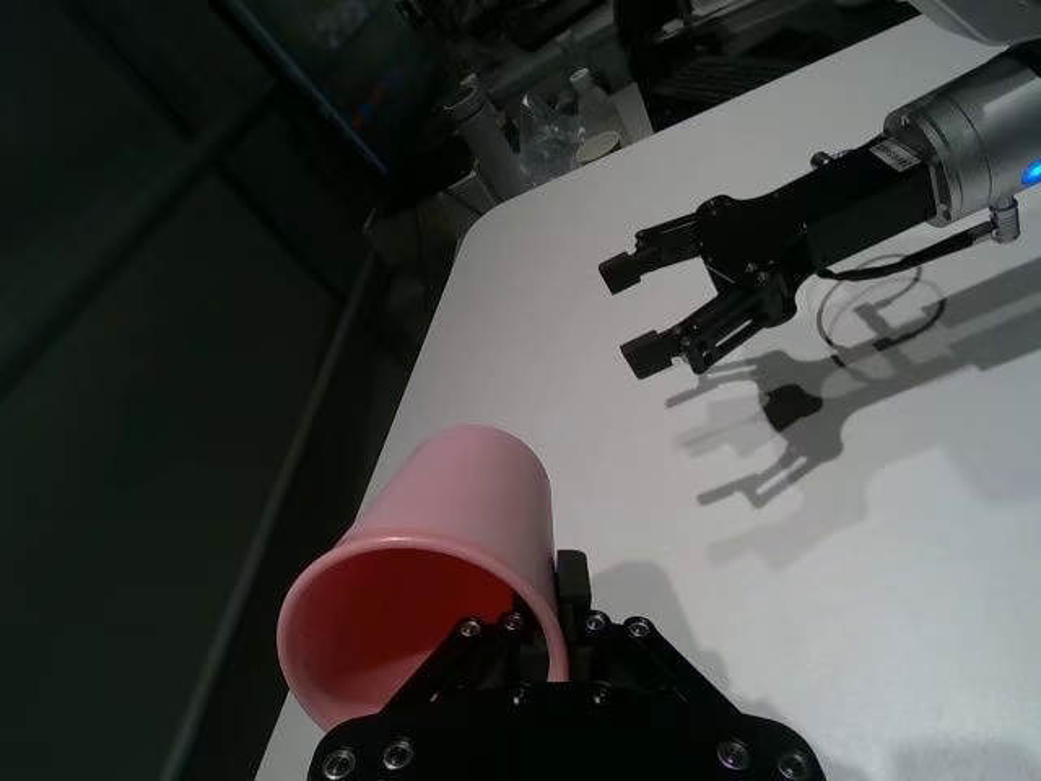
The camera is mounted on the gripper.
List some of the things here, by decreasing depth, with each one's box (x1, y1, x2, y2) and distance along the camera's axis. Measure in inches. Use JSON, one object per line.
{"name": "clear plastic bag", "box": [517, 94, 581, 185], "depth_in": 43.7}
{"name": "grey cylindrical container", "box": [446, 81, 529, 200], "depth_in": 42.8}
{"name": "white plastic bottle", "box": [569, 68, 628, 145], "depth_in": 40.7}

